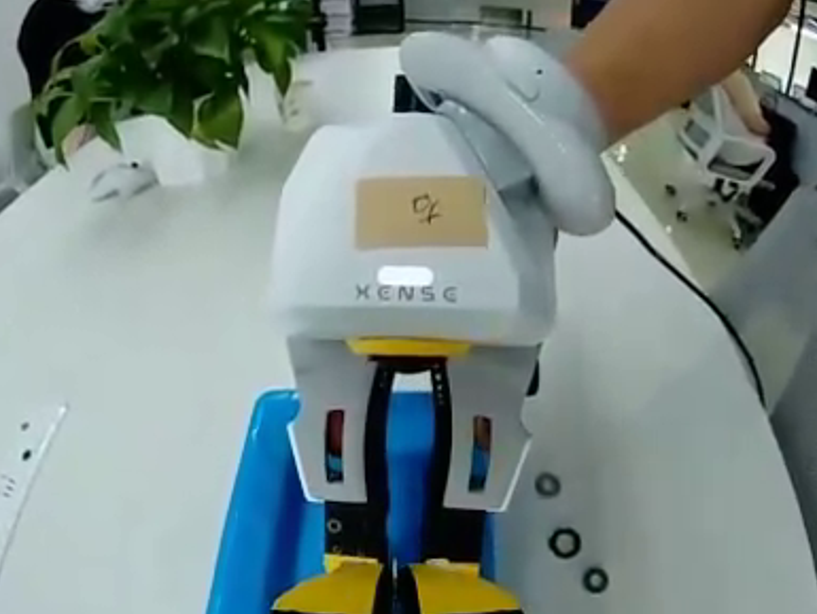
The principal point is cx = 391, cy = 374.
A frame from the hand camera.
<question>so where's the tan label relative to the camera? x, y, z please, in cm, axes x right, y down, z forward.</question>
<answer>[0.2, -3.0, 8.5]</answer>
